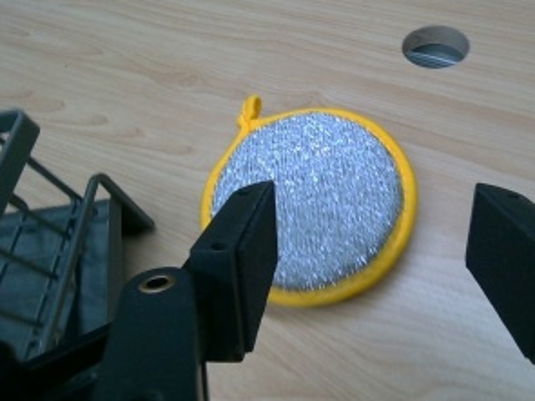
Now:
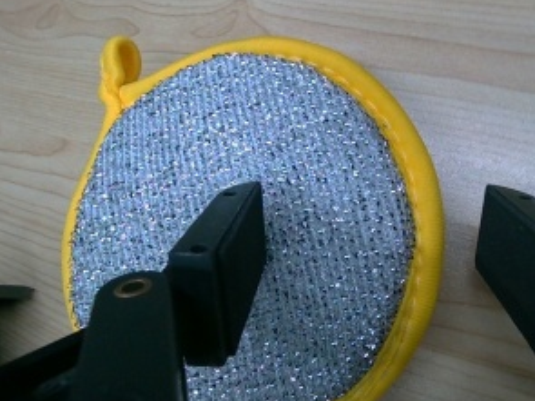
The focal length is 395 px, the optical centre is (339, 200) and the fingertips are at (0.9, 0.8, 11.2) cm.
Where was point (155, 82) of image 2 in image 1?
[273, 119]
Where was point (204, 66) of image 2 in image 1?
[303, 115]
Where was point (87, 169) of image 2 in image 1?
[222, 162]
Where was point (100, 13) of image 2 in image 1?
[224, 84]
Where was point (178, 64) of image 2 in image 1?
[287, 113]
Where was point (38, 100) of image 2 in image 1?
[175, 123]
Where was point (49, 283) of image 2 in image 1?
[168, 226]
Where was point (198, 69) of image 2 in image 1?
[299, 117]
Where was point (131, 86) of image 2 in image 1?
[257, 120]
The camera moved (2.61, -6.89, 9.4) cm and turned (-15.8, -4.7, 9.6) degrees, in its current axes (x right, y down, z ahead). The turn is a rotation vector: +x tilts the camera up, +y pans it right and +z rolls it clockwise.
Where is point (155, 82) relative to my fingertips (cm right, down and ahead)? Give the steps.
Same point in image 1: (273, 119)
Lens distortion: small
Without the rotation = (273, 119) rotated by (15.8, 4.7, -9.6) degrees = (278, 9)
Parallax in x = 278 − 155 = 123 px
Pixels from centre = 278 − 339 = -61 px
Depth = (focal length × move right − pixels from centre × move ahead) ÷ parallax = (395 × 2.61 − (-61) × 9.4) ÷ 123 = (1030.95 − (-573.4)) ÷ 123 = 1604.35 ÷ 123 = 13.0 cm
Right of the camera = (x − centre x) × depth ÷ focal length = (155 − 339) × 13.0 ÷ 395 = -6.1 cm
Down from the camera = (y − centre y) × depth ÷ focal length = (82 − 200) × 13.0 ÷ 395 = -3.9 cm
Offset = (right, down, depth) − fingertips = (-6.1, -3.9, 13.0) − (0.9, 0.8, 11.2) = (-7.0, -4.7, 1.8) cm
Between the fingers? no
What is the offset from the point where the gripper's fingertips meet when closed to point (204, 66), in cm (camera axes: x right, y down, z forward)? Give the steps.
Same point in image 1: (303, 115)
Lens distortion: small
Without the rotation = (303, 115) rotated by (15.8, 4.7, -9.6) degrees = (309, -3)
Parallax in x = 309 − 204 = 105 px
Pixels from centre = 309 − 339 = -30 px
Depth = (focal length × move right − pixels from centre × move ahead) ÷ parallax = (395 × 2.61 − (-30) × 9.4) ÷ 105 = (1030.95 − (-282)) ÷ 105 = 1312.95 ÷ 105 = 12.5 cm
Right of the camera = (x − centre x) × depth ÷ focal length = (204 − 339) × 12.5 ÷ 395 = -4.3 cm
Down from the camera = (y − centre y) × depth ÷ focal length = (66 − 200) × 12.5 ÷ 395 = -4.2 cm
Offset = (right, down, depth) − fingertips = (-4.3, -4.2, 12.5) − (0.9, 0.8, 11.2) = (-5.2, -5.0, 1.3) cm
Between the fingers? no
